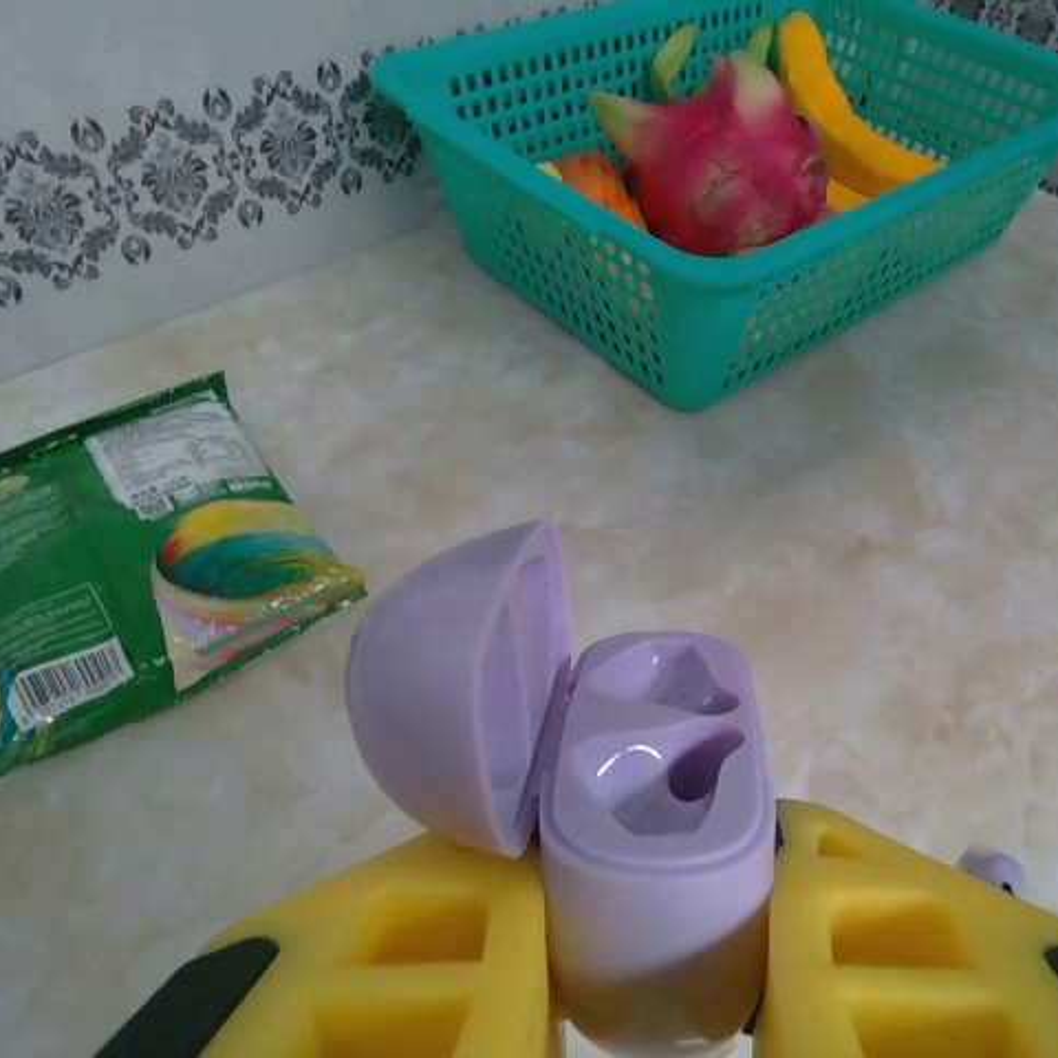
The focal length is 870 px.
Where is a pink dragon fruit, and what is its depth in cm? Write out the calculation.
Position in the image: (728, 175)
Endpoints: (636, 190), (793, 115)
Span in the image = sqrt((793 - 636)**2 + (190 - 115)**2) = 174 px
Physical span ~ 8.9 cm
Distance = focal length * physical span / span in the image = 870 * 8.9 / 174 = 44.5 cm
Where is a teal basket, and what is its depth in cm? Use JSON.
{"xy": [964, 93], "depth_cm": 54.3}
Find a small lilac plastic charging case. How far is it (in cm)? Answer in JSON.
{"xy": [631, 754], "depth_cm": 8.1}
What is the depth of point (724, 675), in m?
0.09
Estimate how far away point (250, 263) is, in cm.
47.2
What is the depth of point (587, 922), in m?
0.07
